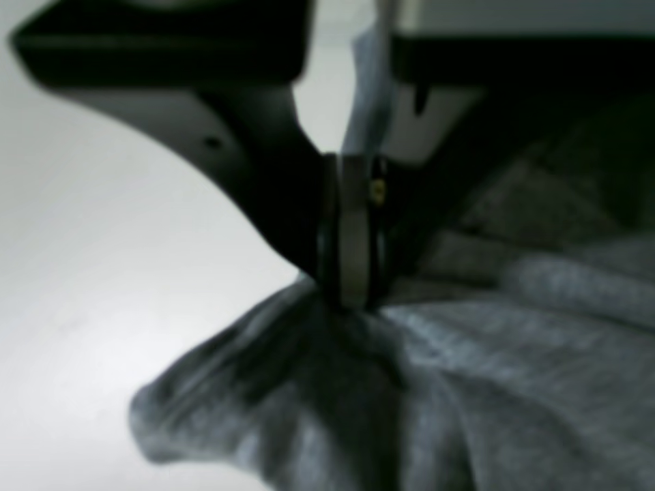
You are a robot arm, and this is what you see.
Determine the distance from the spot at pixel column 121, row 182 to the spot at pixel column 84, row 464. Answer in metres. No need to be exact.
roughly 0.12 m
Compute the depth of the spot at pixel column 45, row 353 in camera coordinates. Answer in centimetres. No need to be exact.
roughly 16 cm
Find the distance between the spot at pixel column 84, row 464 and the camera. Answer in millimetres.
roughly 138 mm
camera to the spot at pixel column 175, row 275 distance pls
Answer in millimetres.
roughly 154 mm
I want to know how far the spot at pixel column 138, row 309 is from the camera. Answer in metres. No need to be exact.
roughly 0.15 m
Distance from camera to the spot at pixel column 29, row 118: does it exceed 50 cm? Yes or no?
no
